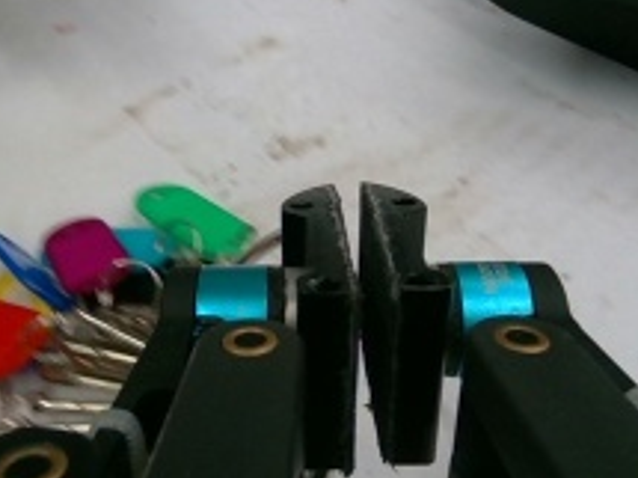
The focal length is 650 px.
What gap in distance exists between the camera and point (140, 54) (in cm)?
29.8

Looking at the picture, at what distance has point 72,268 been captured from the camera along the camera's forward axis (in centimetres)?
18.3

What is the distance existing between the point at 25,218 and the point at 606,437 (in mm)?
216

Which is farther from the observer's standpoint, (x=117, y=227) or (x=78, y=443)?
(x=117, y=227)

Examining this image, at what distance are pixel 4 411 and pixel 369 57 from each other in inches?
7.64

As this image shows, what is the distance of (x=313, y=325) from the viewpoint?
0.087 m

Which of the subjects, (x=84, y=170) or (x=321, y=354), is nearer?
(x=321, y=354)

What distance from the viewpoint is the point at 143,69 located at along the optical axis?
28.9 centimetres

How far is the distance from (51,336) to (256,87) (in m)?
0.140

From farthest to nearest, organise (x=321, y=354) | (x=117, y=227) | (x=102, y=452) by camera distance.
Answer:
(x=117, y=227) → (x=321, y=354) → (x=102, y=452)

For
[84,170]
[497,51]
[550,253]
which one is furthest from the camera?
[497,51]

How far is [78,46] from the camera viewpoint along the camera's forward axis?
1.018 feet

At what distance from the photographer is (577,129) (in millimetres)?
229

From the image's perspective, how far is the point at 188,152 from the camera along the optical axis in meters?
0.244

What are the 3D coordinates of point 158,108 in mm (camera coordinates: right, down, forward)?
(-66, -53, 266)

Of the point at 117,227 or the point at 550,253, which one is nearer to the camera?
the point at 550,253

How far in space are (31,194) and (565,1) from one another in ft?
0.714

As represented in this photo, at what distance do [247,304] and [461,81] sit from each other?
0.190 m

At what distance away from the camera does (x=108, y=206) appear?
22.8cm

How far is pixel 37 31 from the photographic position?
32.7 centimetres

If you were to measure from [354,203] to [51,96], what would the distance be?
154 mm

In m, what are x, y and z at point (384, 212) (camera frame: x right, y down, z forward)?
(0.011, -0.004, 0.106)

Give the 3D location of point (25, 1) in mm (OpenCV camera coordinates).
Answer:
(-160, -129, 351)
